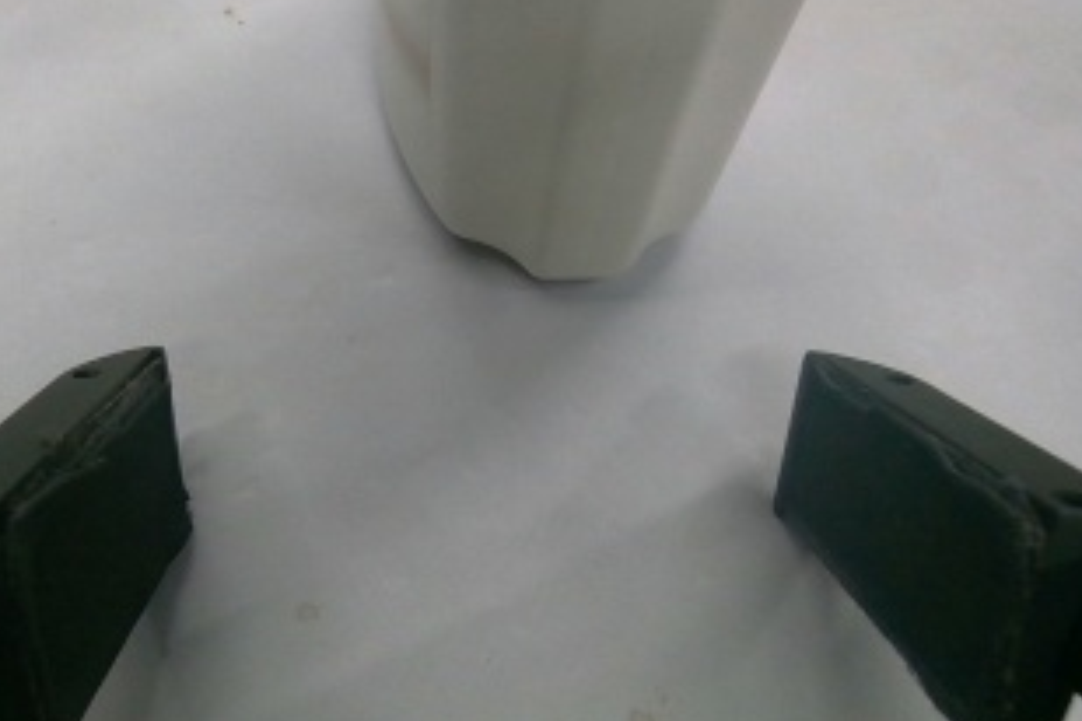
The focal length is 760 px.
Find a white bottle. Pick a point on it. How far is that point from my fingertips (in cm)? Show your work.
Where the fingertips would meet: pixel (502, 419), depth ≈ 11.2 cm
White bottle: pixel (572, 92), depth ≈ 8.8 cm
Forward = object depth − fingertip depth = 8.8 − 11.2 = -2.4 cm
Right of the fingertips ≈ 0.6 cm
Down from the fingertips ≈ -3.8 cm
Total distance = √(forward² + right² + down²) = √((-2.4)² + 0.6² + (-3.8)²) = 4.5 cm
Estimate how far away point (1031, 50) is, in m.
0.15
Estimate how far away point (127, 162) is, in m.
0.13
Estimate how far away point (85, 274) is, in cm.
11.8
